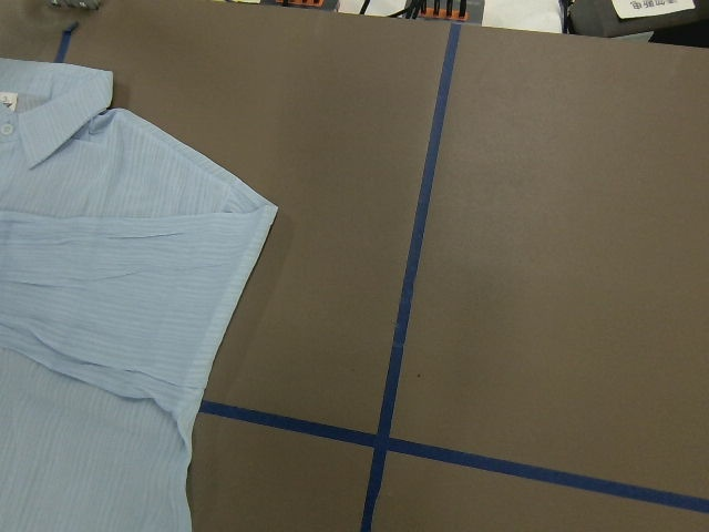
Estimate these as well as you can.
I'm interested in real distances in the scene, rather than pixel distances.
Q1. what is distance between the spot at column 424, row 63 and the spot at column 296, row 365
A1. 12.2 in

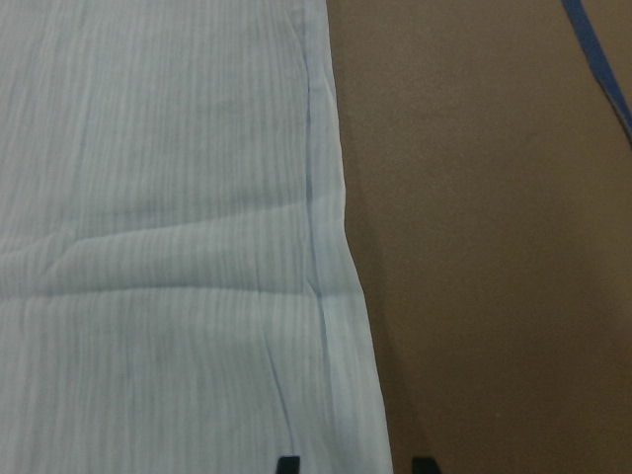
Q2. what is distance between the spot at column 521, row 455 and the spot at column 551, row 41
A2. 7.8 in

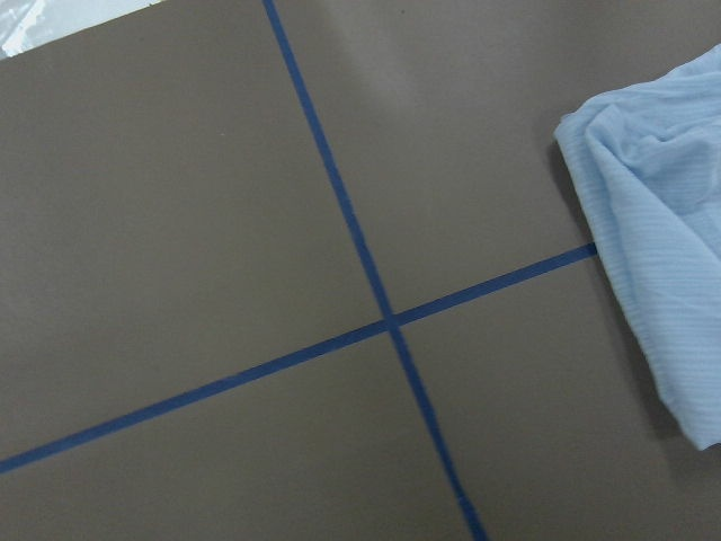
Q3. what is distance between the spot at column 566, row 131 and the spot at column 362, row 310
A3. 8.7 in

